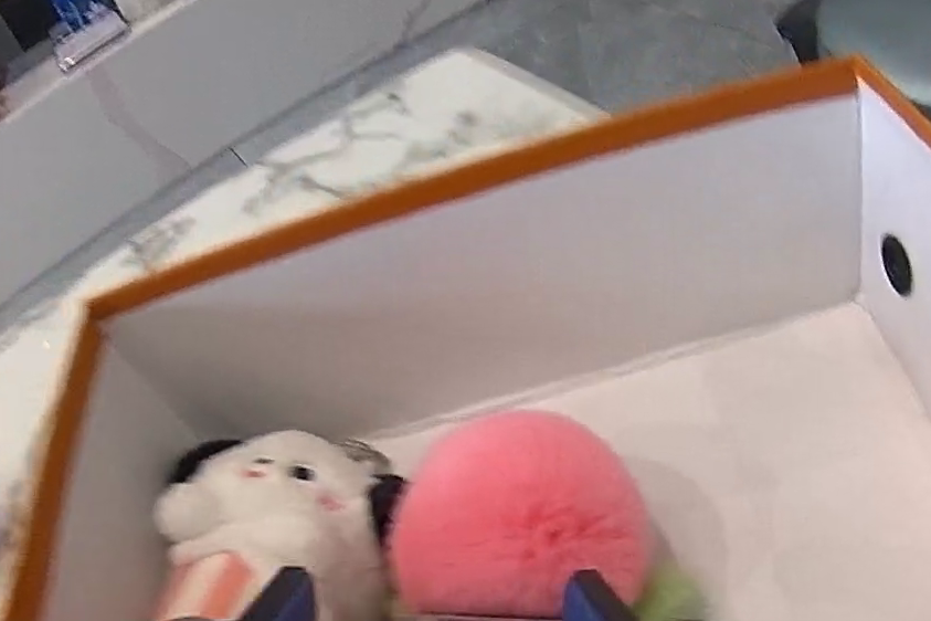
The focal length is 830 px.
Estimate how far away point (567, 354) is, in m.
0.33
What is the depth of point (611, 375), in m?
0.34
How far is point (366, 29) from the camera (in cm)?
155.6
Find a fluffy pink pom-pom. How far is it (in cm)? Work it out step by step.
Position in the image: (520, 502)
Endpoints: (395, 514), (646, 514)
Apparent size = 646 - 395 = 251 px
Physical size: about 7.5 cm
Distance from the camera = focal length * physical size / apparent size = 830 * 7.5 / 251 = 24.8 cm
